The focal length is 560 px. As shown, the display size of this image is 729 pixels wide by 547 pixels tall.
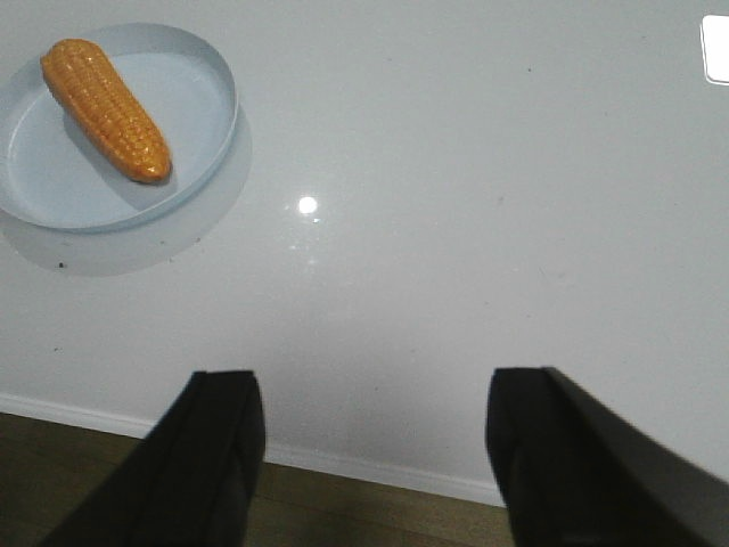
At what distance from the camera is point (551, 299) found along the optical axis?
0.338m

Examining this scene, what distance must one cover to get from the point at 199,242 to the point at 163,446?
0.292 meters

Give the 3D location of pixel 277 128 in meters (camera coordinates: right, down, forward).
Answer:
(-0.061, -0.096, 0.409)

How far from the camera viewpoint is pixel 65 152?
1.335ft

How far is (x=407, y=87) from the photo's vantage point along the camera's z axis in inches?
16.53

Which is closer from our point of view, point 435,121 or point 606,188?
point 606,188

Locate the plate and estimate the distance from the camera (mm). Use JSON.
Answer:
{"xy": [206, 108], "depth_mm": 419}

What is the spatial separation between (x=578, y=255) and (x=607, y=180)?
0.203 ft

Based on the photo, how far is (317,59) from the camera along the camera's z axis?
438mm

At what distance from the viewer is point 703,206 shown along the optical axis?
361 millimetres

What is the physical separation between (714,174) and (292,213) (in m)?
0.279

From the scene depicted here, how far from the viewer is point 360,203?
0.375 metres

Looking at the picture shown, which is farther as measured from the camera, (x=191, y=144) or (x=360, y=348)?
(x=191, y=144)

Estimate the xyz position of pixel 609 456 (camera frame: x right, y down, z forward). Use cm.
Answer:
(3.5, 2.8, 8.0)

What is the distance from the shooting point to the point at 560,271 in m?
0.346

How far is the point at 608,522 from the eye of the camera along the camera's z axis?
0.075 m

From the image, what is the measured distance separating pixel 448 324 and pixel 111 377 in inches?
7.88

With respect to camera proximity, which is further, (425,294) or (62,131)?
(62,131)
